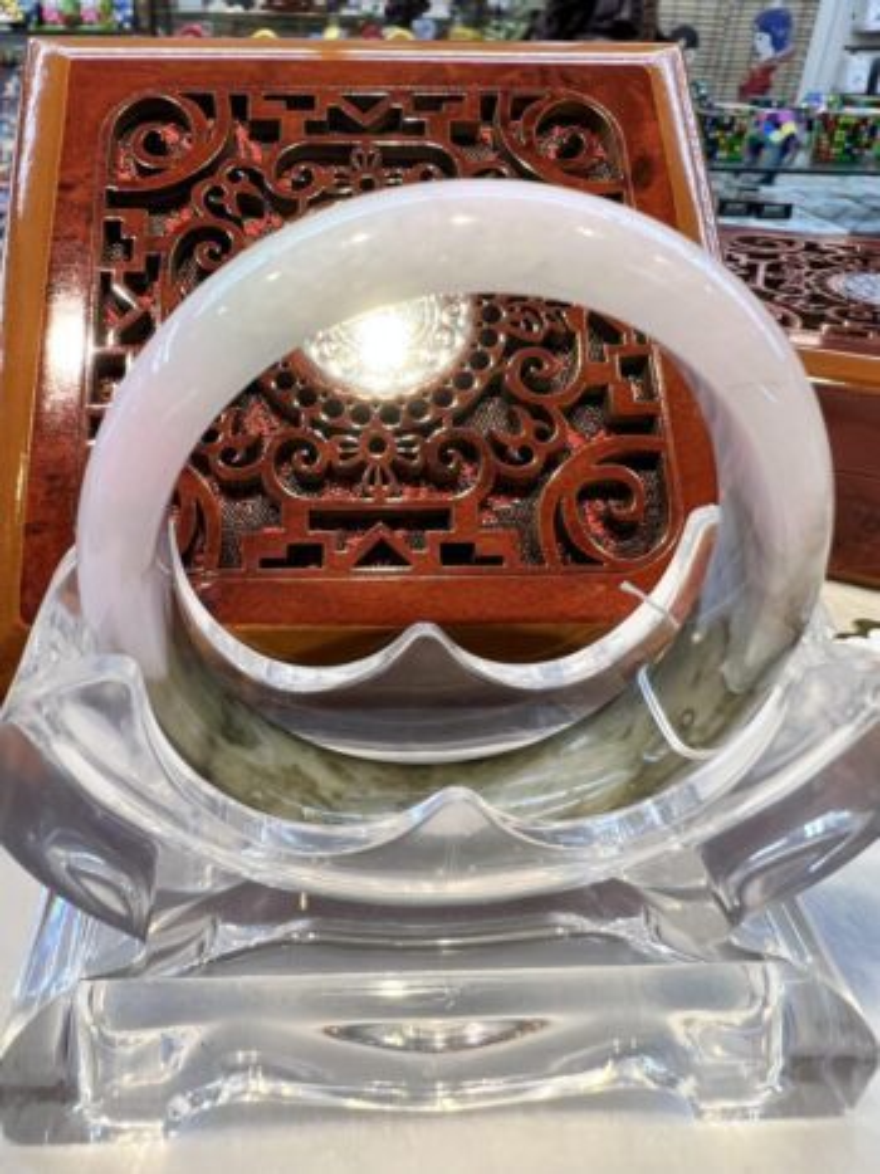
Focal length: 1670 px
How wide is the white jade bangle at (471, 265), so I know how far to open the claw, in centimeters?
approximately 6.7 cm
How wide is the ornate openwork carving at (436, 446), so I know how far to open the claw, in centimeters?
approximately 8.6 cm
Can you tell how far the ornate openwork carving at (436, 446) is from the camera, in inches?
approximately 9.2 in
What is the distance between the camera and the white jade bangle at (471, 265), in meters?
approximately 0.161 m
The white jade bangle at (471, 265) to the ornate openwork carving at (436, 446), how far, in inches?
approximately 2.9 in
